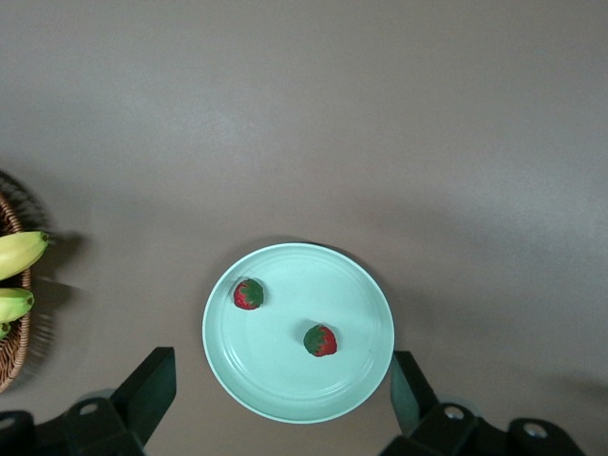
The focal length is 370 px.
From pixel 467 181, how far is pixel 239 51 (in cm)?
25.9

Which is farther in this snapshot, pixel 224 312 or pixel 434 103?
pixel 224 312

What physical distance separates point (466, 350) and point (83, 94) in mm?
483

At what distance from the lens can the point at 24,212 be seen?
0.40 meters

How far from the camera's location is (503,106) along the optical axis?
35.2 cm

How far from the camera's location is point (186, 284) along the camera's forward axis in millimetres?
402

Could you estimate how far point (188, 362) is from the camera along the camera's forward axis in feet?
1.37

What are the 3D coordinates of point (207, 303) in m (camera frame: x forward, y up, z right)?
(0.375, -0.073, -0.101)

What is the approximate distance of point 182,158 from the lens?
37.8 centimetres

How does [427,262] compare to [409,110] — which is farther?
[427,262]

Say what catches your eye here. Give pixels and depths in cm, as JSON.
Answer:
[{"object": "brown wicker basket", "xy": [16, 326], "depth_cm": 39.5}, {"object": "pale green plate", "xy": [285, 380], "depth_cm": 40.6}]

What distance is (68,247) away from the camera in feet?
1.32

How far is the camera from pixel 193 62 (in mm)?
360

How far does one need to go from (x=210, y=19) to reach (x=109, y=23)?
0.10m

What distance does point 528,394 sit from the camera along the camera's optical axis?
1.317ft

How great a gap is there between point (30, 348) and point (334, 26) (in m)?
0.49

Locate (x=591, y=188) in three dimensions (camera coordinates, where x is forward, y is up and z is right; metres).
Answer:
(0.361, 0.043, 0.281)

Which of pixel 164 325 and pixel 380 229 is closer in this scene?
pixel 380 229
